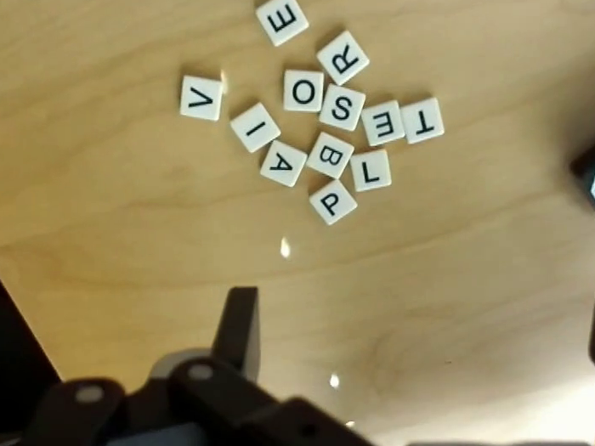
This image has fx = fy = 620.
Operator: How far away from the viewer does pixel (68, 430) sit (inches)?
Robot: ~3.9 inches
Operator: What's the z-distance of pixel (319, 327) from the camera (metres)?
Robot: ~0.355 metres
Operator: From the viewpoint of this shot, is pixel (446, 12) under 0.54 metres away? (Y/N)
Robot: Y
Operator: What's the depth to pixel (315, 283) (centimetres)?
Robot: ~34.4 centimetres
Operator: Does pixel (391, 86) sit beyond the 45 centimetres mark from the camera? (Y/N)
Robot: N
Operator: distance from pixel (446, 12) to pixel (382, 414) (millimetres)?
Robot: ~235 millimetres
